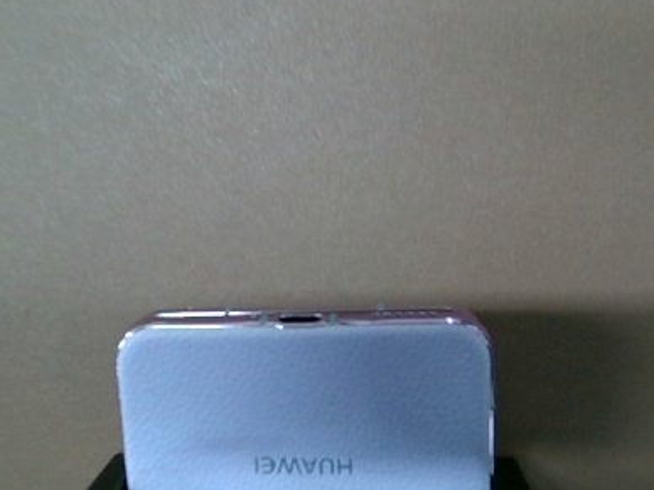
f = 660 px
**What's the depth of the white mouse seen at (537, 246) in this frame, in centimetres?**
There isn't a white mouse in this view.

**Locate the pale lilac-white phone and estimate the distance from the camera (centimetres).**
(304, 467), 12.8 cm

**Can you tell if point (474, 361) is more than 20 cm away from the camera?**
No

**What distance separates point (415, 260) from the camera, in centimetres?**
14.8 cm from the camera.

